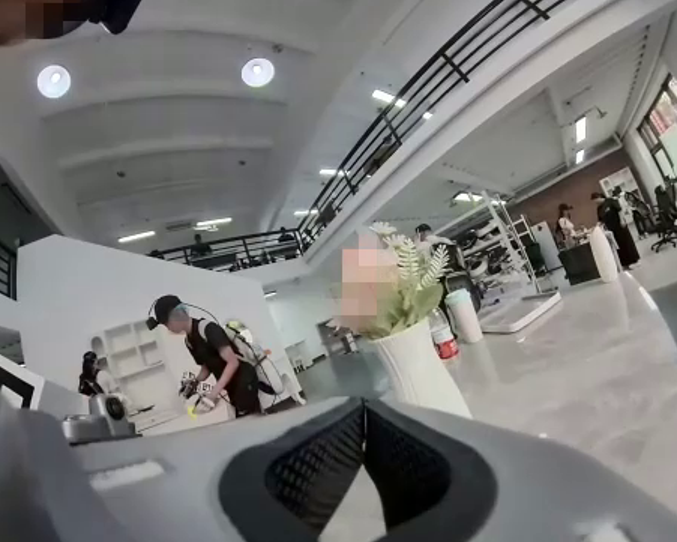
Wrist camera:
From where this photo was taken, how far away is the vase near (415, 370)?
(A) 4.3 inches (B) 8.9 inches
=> B
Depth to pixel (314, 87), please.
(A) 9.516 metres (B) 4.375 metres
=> B
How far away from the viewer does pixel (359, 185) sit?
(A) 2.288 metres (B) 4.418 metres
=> B
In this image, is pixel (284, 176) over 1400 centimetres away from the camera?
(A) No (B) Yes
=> A
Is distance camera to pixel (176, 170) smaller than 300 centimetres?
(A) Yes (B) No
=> B
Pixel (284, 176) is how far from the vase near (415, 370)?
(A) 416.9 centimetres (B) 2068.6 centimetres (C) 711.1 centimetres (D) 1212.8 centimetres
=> C
